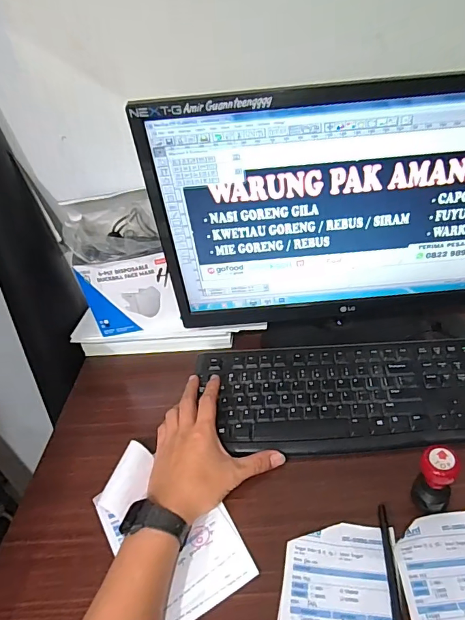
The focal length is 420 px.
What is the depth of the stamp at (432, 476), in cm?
40.9
